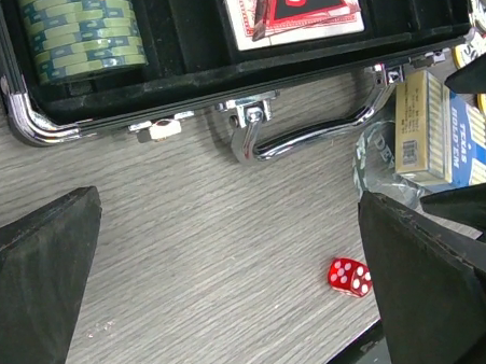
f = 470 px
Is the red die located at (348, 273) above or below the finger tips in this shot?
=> The red die located at (348, 273) appears below the finger tips in the shot.
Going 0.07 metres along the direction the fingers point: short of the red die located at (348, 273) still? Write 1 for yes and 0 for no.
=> 0
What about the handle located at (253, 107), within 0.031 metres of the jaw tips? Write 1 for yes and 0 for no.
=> 0
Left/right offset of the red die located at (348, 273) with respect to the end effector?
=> Around 0.068 metres right.
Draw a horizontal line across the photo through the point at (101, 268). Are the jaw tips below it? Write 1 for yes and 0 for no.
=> 0.
